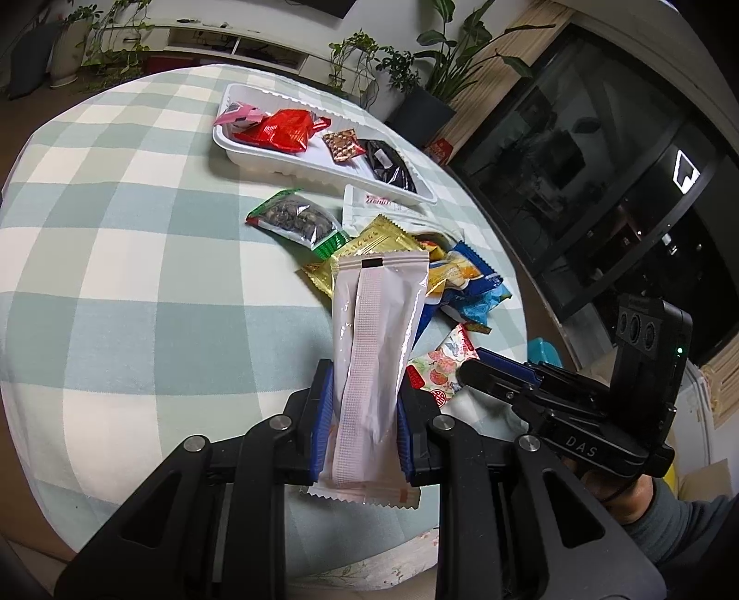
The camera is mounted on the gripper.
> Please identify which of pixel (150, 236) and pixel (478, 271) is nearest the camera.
pixel (150, 236)
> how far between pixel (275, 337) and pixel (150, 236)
11.0 centimeters
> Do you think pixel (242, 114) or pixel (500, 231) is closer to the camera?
pixel (242, 114)
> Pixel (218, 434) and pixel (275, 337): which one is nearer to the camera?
pixel (218, 434)
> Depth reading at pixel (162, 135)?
20.3 centimeters
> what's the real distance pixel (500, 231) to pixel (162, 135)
264.0 centimeters
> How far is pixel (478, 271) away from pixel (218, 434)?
23.2 centimeters
